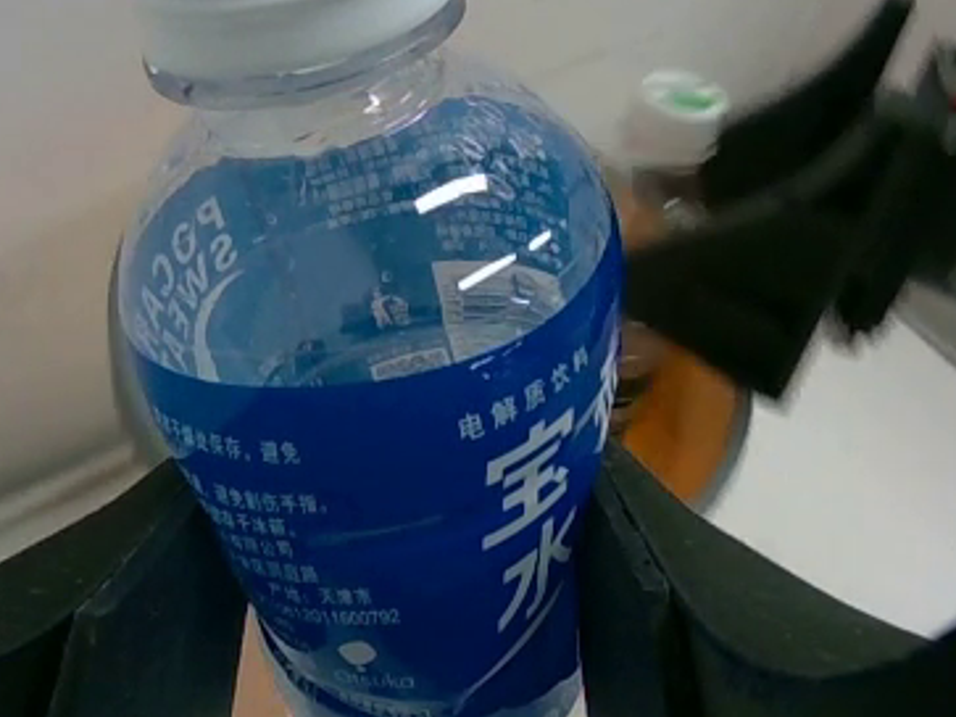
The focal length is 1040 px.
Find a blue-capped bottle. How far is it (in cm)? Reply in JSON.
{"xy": [375, 264], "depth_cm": 10.1}
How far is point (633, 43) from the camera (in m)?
0.711
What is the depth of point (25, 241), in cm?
48.8
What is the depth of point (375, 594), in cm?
11.5
